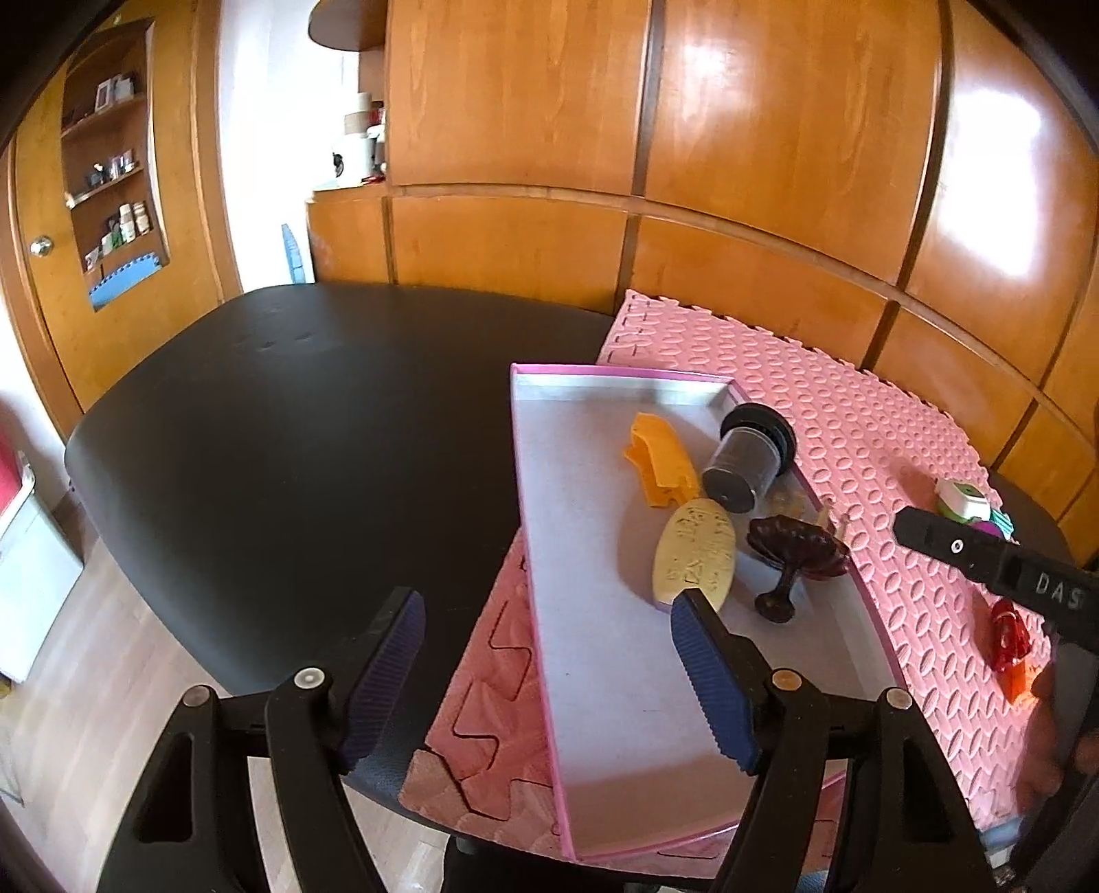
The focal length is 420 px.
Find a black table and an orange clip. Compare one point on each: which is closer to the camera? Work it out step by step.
Black table: pixel (275, 426), depth: about 34.2 cm
Orange clip: pixel (660, 457), depth: about 24.9 cm
Compare the depths: 24.9 < 34.2
Closer to the camera: orange clip
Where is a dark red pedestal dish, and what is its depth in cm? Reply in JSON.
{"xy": [797, 557], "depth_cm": 18.7}
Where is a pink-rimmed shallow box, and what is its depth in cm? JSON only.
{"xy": [550, 550], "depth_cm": 22.4}
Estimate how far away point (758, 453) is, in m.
0.233
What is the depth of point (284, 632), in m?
0.206
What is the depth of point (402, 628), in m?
0.094
